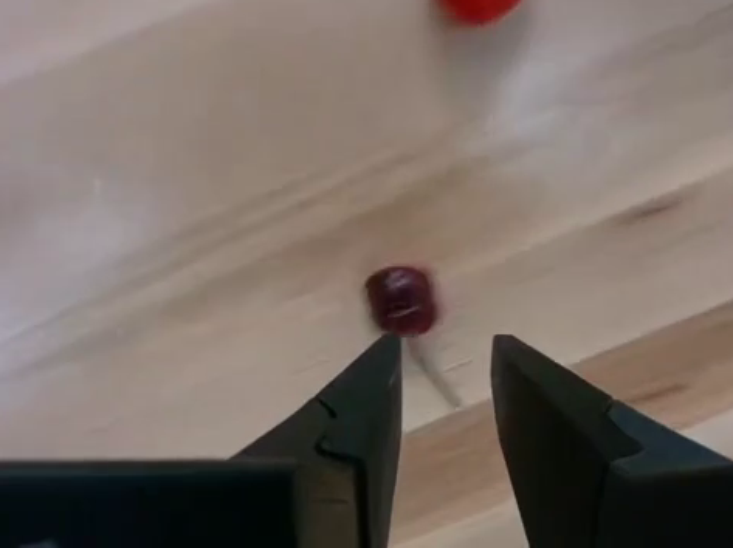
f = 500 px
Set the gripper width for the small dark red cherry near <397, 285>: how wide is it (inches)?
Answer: That'd be about 0.7in.
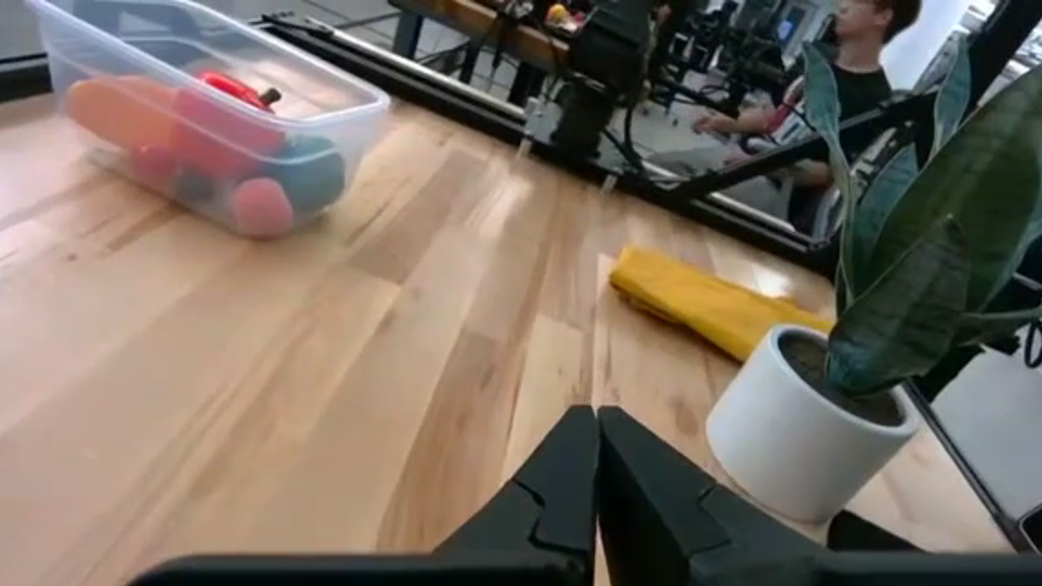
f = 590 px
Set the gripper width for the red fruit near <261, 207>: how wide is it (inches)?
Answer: That'd be about 1.2in.
